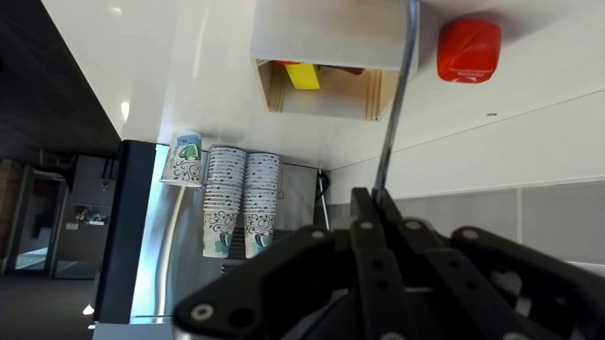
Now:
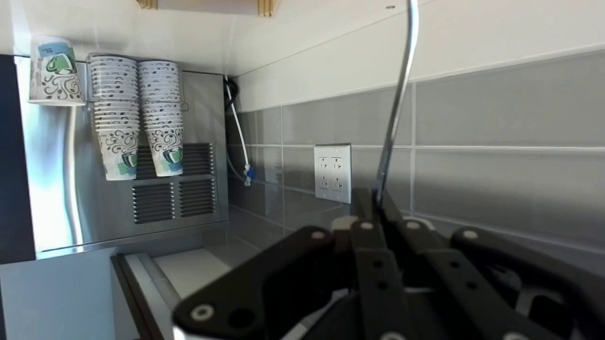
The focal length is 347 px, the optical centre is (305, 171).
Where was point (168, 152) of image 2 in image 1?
[259, 235]
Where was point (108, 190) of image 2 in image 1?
[202, 266]
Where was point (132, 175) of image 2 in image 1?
[225, 254]
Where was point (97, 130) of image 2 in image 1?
[204, 209]
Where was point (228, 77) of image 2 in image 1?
[321, 171]
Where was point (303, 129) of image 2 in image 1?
hidden
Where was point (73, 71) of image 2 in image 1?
[198, 158]
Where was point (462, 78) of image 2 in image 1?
[577, 186]
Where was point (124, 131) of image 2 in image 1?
[226, 212]
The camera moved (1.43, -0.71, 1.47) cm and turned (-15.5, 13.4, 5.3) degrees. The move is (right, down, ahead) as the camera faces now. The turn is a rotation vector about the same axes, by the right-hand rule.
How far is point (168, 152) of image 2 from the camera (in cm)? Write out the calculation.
In image 1: (259, 235)
Lens distortion: small
Without the rotation = (259, 235) rotated by (15.5, -13.4, -5.3) degrees = (175, 149)
Parallax in x = 175 - 168 = 7 px, too small to triangulate
Depth by eye ≈ 86.2 cm
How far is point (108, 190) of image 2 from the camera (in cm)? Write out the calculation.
In image 1: (202, 266)
Lens distortion: small
Without the rotation = (202, 266) rotated by (15.5, -13.4, -5.3) degrees = (117, 188)
Parallax in x = 117 - 108 = 9 px, too small to triangulate
Depth by eye ≈ 89.0 cm
